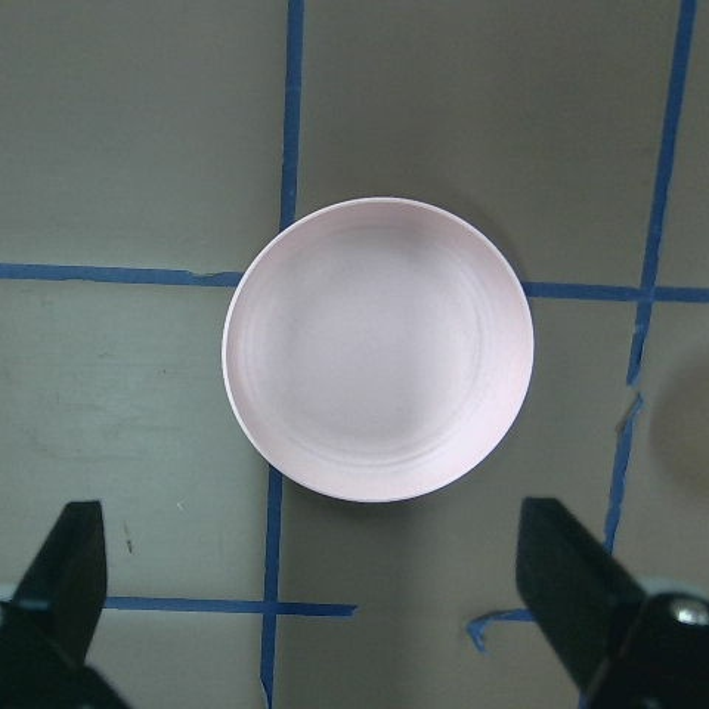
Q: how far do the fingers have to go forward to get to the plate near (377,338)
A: Approximately 30.0 cm.
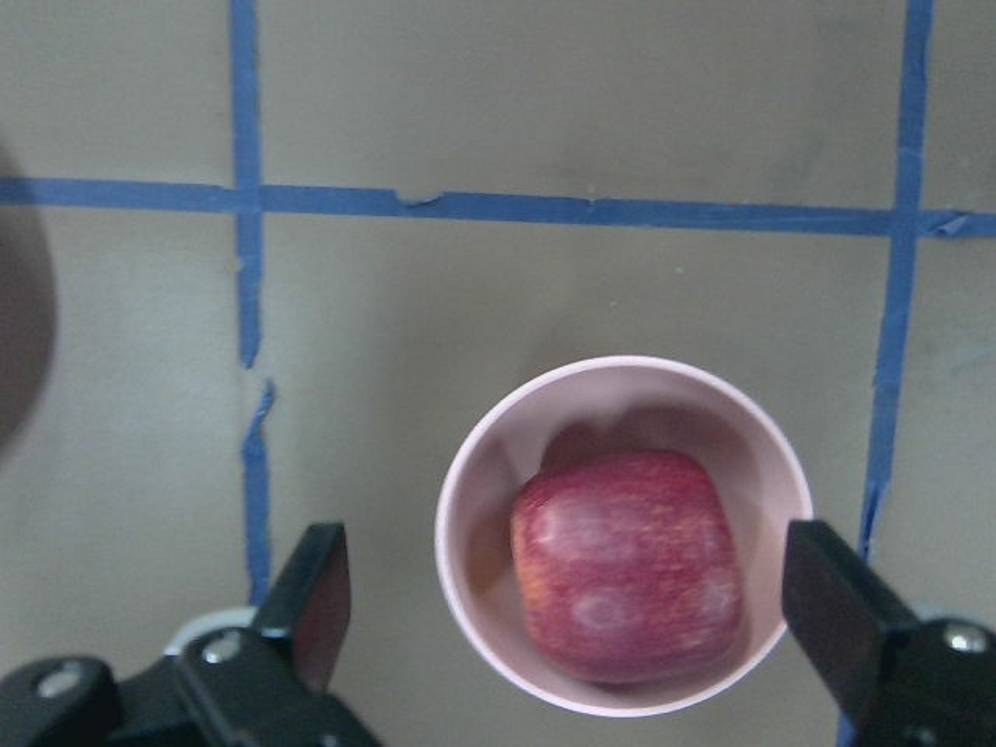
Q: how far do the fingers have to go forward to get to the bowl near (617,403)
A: Approximately 10.6 cm.
